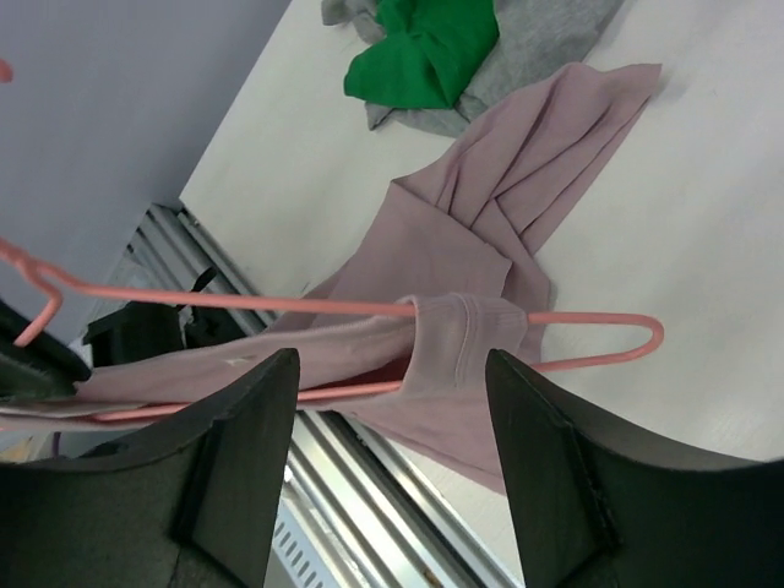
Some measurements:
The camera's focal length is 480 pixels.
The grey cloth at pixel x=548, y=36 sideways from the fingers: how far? Right 11.4cm
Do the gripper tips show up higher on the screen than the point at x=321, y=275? No
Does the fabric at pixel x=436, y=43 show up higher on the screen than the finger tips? Yes
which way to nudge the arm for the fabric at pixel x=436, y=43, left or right Right
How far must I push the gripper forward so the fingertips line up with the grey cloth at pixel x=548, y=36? 29.2cm
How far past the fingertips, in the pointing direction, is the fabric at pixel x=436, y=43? 35.1cm
